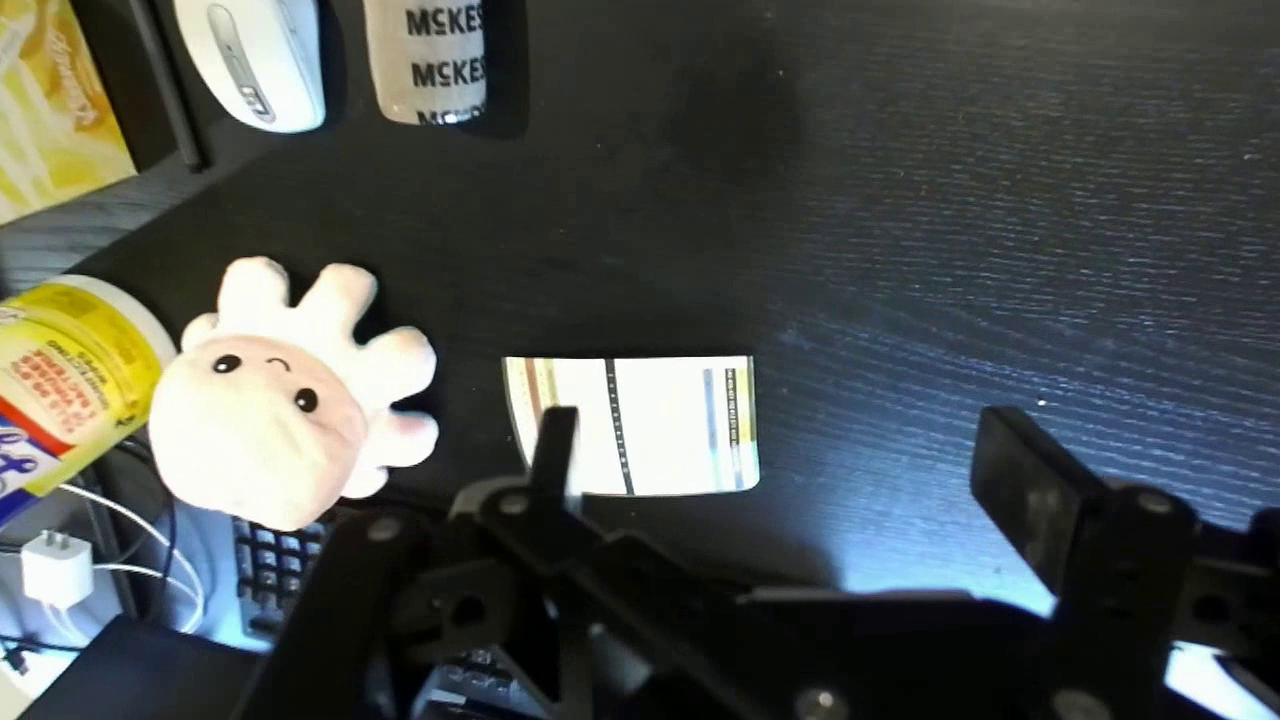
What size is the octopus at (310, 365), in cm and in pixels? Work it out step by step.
Actual span ≈ 15.3 cm
Edge pixels: (263, 525), (340, 264)
Span in pixels = √((340 - 263)² + (525 - 264)²) = 272 px
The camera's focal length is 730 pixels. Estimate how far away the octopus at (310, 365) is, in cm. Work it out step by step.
Distance = focal length × actual span / span in pixels = 730 × 15.3 / 272 = 41.1 cm
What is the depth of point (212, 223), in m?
0.44
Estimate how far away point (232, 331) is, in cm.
42.9
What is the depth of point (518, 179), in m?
0.39
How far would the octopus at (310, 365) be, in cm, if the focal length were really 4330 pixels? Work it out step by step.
Distance = focal length × actual span / span in pixels = 4330 × 15.3 / 272 = 243.6 cm
